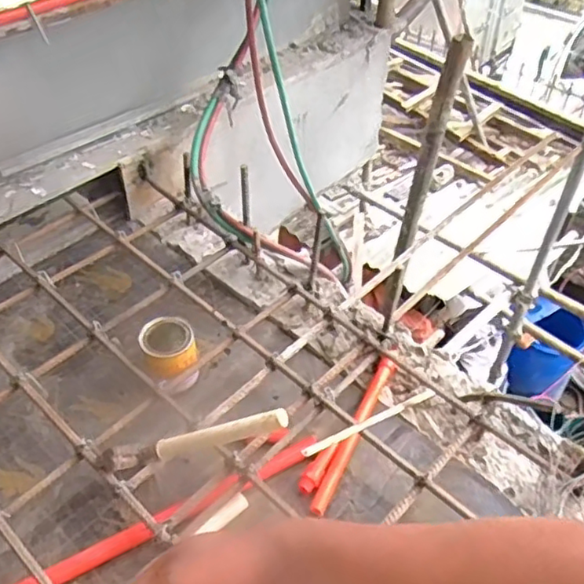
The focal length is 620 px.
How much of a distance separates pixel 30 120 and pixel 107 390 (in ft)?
1.779

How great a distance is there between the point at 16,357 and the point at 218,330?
1.167 feet

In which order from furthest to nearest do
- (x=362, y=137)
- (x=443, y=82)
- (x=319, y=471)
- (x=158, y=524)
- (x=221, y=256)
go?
(x=362, y=137)
(x=443, y=82)
(x=221, y=256)
(x=319, y=471)
(x=158, y=524)

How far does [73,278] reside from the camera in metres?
1.214

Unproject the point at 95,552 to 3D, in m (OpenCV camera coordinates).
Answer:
(-0.263, 0.350, 0.829)

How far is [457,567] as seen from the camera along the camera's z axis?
30.3 centimetres

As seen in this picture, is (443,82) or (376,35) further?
(376,35)

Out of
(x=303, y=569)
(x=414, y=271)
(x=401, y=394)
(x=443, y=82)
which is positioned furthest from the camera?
(x=414, y=271)

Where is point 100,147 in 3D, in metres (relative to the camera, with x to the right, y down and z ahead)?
(-0.391, -0.295, 1.260)

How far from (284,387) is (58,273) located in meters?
0.524

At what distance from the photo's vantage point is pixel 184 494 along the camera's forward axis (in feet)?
3.088

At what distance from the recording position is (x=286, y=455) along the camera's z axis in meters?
0.903

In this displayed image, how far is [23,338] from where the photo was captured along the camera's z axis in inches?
43.62

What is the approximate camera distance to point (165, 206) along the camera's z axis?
130.1 centimetres

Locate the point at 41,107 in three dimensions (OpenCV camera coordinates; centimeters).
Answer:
(-48.1, -35.4, 118.7)

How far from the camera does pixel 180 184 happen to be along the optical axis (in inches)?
51.07

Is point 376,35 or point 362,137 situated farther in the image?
point 362,137

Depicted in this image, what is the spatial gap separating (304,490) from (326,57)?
1165 mm

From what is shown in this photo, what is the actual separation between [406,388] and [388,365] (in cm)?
4.9

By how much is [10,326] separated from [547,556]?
1.059 metres

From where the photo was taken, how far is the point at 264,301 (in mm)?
1155

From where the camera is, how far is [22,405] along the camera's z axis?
1.003 metres

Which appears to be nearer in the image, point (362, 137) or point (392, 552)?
point (392, 552)
